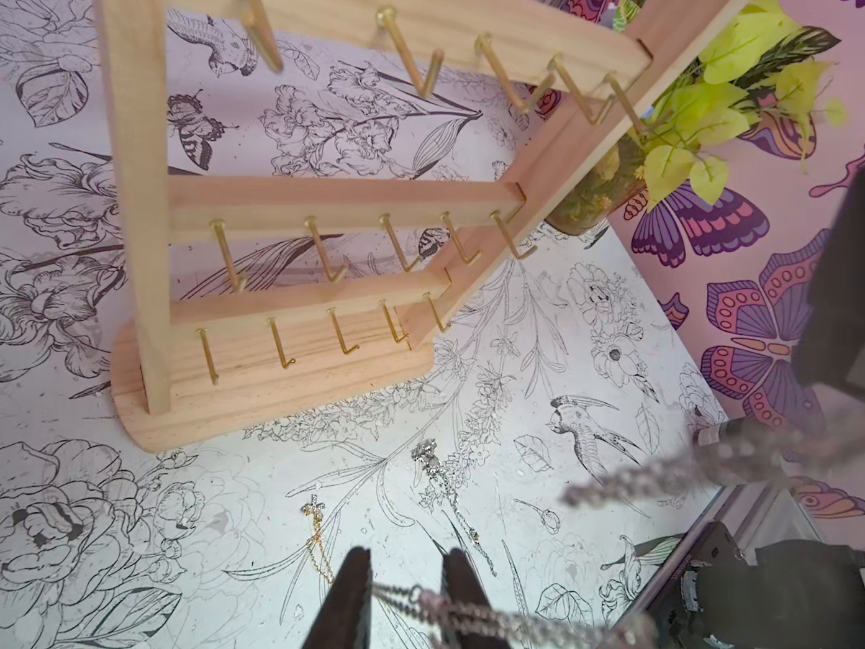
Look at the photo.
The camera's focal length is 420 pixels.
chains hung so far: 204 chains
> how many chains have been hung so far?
204 chains
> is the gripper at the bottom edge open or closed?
it looks open, with a gap between its two dark fingers.
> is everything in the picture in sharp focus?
no, the chains closest to the camera are blurry while the table further back is clearer.
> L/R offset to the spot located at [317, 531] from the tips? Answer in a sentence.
I need to move sideways to line up with the spot located at [317, 531], and the move is 0.067m to the left.
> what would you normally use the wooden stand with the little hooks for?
it's normally used for hanging up jewelry like necklaces and bracelets.
